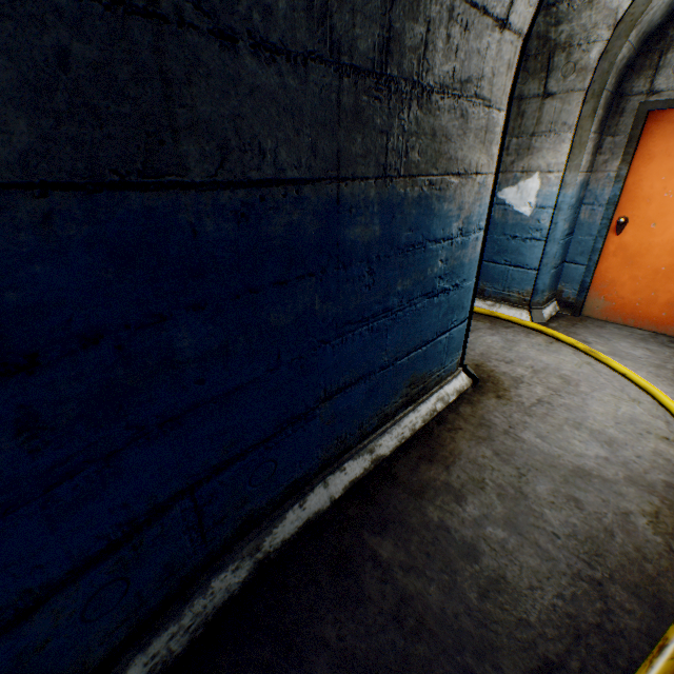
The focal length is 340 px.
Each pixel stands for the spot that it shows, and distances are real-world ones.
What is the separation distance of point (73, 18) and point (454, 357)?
2530 millimetres

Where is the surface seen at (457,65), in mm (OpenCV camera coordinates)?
(548, -1232, 1531)

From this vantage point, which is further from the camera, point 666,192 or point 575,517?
point 666,192

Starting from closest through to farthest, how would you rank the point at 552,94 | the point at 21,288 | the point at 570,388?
1. the point at 21,288
2. the point at 570,388
3. the point at 552,94

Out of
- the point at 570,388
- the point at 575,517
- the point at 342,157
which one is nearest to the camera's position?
the point at 342,157

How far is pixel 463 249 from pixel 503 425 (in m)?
1.27

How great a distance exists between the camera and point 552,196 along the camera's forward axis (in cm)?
347

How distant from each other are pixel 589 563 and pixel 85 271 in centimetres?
225

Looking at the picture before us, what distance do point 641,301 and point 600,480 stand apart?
279 centimetres

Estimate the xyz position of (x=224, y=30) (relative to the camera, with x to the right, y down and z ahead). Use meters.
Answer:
(-0.28, -0.77, 0.84)

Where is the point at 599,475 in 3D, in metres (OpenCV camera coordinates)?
(1.56, 0.82, 2.00)

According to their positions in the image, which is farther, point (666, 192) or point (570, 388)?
point (666, 192)

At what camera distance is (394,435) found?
7.13ft

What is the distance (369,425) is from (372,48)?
175 cm

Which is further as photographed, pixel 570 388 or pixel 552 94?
pixel 552 94

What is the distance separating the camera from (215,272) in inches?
40.1

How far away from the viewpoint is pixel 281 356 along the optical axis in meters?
1.33

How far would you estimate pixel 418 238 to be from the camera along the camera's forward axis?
1.75m

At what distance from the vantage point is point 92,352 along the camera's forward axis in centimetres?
83

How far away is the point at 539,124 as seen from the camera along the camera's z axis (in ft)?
11.0

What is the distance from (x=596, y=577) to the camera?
4.91ft

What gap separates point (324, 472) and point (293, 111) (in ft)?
5.33

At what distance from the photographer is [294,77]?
102cm
